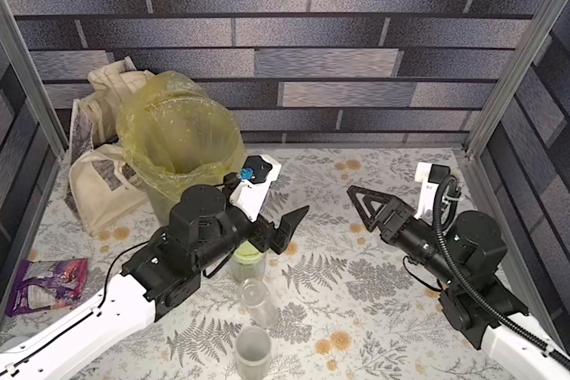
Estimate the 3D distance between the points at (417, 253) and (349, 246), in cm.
38.2
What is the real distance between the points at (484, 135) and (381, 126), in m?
0.285
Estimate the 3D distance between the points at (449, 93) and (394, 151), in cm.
20.6
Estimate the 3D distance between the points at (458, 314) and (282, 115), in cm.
75.2
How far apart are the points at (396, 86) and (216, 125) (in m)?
0.503
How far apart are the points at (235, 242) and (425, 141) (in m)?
0.885
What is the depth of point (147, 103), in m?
0.940
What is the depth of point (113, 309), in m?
0.496
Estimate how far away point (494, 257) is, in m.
0.549
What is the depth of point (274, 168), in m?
0.598
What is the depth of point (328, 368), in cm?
85.0
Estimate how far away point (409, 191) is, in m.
1.138
